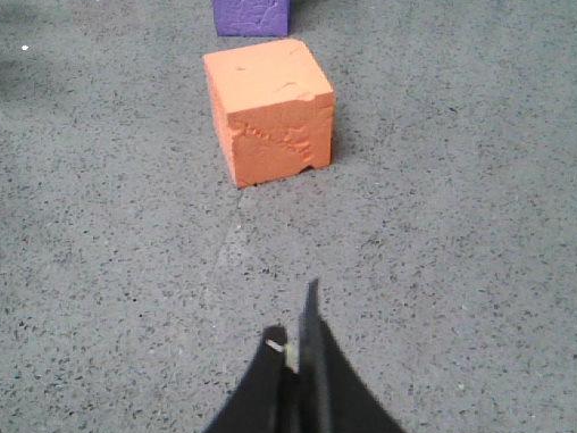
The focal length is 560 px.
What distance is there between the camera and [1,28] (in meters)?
0.475

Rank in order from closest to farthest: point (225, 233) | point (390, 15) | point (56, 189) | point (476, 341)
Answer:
point (476, 341), point (225, 233), point (56, 189), point (390, 15)

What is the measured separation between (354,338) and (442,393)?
0.156 ft

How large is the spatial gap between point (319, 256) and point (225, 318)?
0.063m

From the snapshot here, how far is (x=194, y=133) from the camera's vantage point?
383 mm

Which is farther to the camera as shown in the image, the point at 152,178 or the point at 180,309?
the point at 152,178

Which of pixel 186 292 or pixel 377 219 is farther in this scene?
pixel 377 219

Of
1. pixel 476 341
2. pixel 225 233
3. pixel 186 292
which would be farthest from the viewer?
pixel 225 233

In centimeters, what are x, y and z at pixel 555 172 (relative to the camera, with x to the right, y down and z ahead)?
(16.7, -2.8, 35.3)

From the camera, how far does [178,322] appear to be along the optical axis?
0.941 ft

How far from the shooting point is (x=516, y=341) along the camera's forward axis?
10.89 inches

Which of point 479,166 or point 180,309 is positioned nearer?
point 180,309

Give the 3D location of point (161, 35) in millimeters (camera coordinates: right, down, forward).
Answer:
(-105, -149, 464)

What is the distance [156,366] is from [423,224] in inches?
6.58

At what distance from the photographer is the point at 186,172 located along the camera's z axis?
1.175 feet

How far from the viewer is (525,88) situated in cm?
40.9

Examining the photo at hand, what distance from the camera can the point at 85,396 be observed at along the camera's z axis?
263mm

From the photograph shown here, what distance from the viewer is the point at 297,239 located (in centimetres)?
32.1

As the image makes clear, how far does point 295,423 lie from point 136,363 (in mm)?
196

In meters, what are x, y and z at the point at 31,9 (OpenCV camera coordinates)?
(-0.227, -0.182, 0.496)

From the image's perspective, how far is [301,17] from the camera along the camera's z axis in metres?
0.479

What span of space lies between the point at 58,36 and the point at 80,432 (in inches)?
13.35

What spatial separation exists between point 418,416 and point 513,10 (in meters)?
0.373
